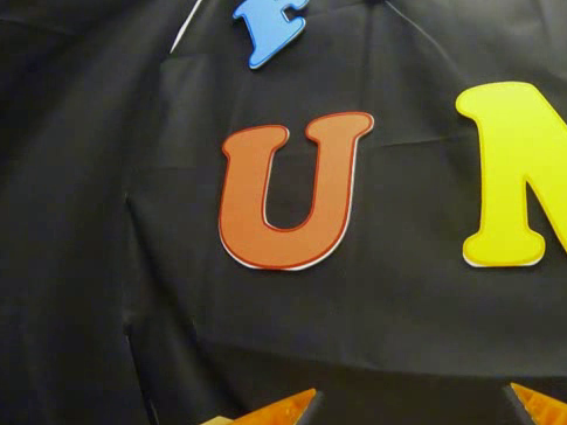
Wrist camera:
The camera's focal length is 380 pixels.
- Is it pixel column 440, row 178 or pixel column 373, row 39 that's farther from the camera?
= pixel column 373, row 39
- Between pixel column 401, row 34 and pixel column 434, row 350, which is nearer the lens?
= pixel column 434, row 350
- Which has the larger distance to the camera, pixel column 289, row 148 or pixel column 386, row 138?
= pixel column 289, row 148
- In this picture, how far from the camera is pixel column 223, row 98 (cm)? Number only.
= 70.2
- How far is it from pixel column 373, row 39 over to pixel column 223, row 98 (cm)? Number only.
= 30.6
